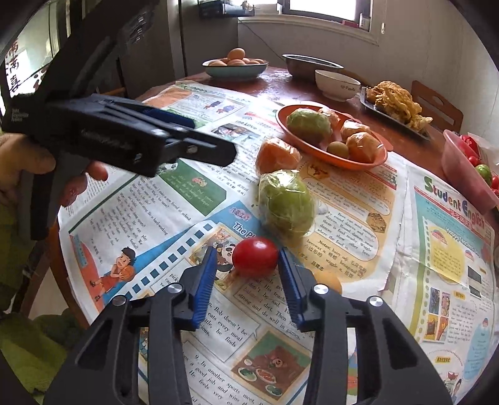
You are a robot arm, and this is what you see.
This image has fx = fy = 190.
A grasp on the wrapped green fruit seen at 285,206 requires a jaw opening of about 4.2 centimetres.
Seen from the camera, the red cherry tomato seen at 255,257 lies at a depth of 11.5 centimetres.
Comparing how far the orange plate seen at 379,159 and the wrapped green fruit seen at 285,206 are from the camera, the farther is the orange plate.
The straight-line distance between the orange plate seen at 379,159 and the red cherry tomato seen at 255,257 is 18.1 centimetres.
